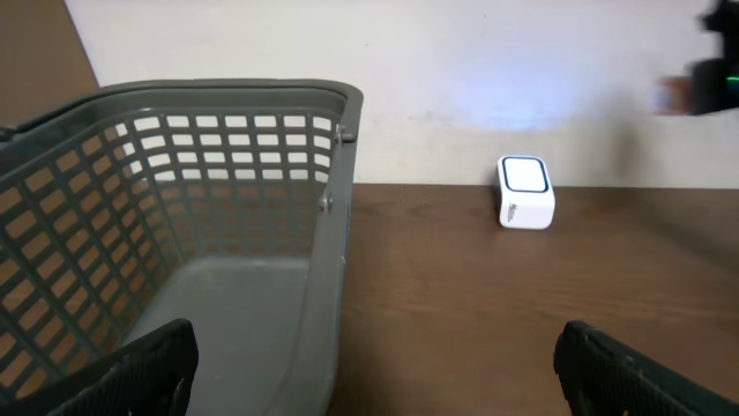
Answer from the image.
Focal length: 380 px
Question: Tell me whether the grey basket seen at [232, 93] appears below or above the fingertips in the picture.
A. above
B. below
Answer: A

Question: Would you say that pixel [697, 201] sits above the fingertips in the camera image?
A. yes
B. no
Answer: A

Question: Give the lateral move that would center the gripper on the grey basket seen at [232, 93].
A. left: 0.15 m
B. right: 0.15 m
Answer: A

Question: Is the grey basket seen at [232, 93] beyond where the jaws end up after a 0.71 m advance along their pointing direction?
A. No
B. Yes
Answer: A

